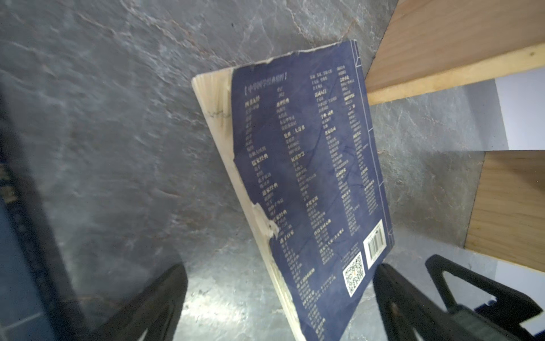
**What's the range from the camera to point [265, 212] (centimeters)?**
10.8

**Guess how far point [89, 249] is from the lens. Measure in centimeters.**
8.0

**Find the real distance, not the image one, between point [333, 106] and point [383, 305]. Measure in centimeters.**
11.1

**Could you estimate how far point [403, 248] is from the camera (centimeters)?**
22.6

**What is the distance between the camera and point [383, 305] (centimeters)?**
8.6

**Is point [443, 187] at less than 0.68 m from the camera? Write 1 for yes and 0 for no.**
1

